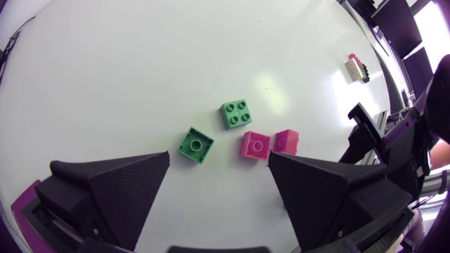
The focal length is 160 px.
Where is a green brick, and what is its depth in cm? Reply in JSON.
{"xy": [195, 145], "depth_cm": 17.9}
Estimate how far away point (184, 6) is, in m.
0.256
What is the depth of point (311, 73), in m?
0.280
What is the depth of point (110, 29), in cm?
20.9
